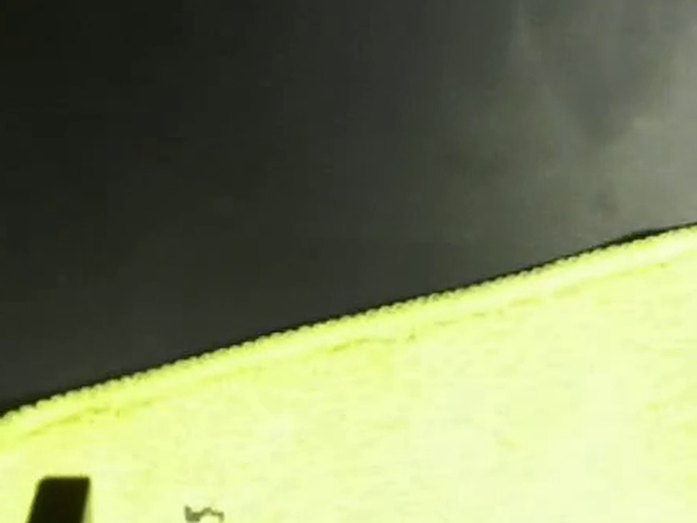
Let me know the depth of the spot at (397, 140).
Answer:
~24.8 centimetres
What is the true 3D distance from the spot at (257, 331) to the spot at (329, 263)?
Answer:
~2.1 centimetres
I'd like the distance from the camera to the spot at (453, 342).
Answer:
~26.3 centimetres
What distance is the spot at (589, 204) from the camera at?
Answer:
~26.6 centimetres
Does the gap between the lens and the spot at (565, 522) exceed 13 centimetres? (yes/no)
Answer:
Yes
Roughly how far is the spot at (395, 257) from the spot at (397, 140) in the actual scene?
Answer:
~2.5 centimetres
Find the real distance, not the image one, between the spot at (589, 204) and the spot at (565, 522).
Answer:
~7.8 centimetres
